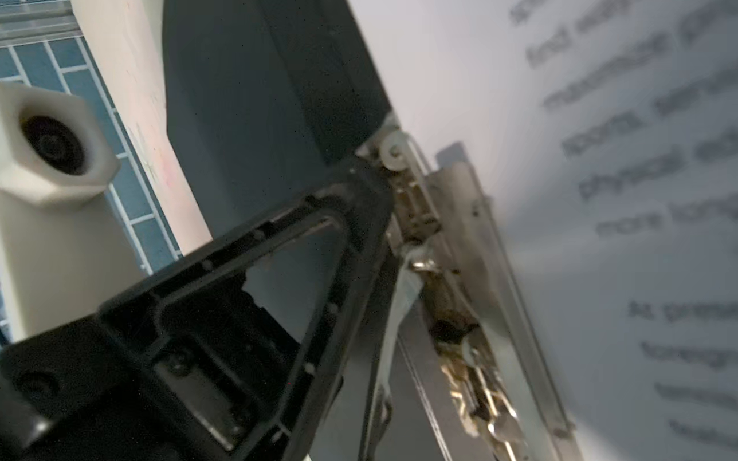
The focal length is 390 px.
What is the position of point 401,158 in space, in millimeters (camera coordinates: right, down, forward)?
(7, -16, 94)

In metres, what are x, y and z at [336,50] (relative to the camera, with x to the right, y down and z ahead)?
(-0.009, -0.042, 0.101)

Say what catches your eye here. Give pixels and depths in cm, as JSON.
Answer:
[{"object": "printed sheet", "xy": [684, 144], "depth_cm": 5.4}]

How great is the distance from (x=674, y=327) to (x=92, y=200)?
0.152 m

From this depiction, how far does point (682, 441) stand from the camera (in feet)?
0.220

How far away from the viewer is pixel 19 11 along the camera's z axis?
1.670 ft

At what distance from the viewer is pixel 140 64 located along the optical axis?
31.0cm

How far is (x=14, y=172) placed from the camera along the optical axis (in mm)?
98

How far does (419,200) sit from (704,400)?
61 millimetres

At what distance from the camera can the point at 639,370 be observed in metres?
0.069

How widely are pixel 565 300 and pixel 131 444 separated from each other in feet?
0.320

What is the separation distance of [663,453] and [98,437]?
0.371 feet

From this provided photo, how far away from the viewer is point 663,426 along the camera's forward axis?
0.068 meters

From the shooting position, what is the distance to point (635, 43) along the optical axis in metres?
0.055

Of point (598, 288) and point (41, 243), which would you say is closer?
point (598, 288)

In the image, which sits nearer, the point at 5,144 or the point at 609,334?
the point at 609,334

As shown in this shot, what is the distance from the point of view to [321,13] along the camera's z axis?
101mm
